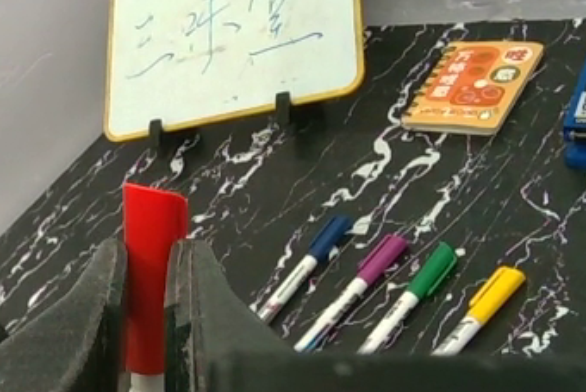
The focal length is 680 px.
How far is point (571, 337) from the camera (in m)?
0.358
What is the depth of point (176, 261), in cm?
12.8
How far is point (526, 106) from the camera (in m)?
0.504
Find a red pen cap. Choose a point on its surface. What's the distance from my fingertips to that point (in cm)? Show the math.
Where the fingertips would meet: pixel (155, 252), depth ≈ 14.9 cm
Red pen cap: pixel (154, 213), depth ≈ 14.4 cm
Ahead = object depth - fingertip depth = 14.4 - 14.9 = -0.5 cm
Right of the fingertips ≈ 0.0 cm
Down from the fingertips ≈ -0.9 cm
Distance = √(ahead² + right² + down²) = √((-0.5)² + 0.0² + (-0.9)²) = 1.0 cm
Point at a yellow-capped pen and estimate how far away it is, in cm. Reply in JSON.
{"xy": [507, 280], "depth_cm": 39.1}
